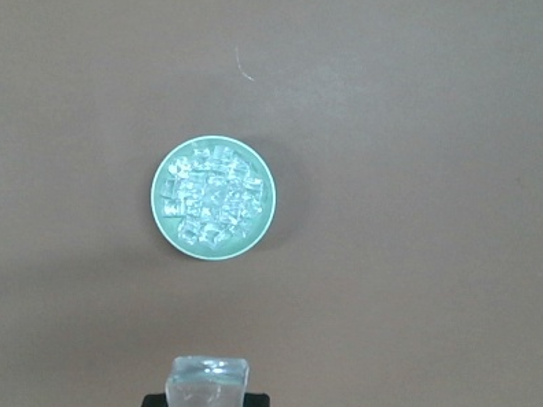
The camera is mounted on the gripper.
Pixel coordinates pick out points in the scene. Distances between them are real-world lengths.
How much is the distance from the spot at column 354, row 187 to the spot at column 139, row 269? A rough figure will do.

273 mm.

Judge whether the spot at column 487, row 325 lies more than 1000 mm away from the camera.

No.

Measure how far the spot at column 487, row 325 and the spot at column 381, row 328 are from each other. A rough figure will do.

130 mm.

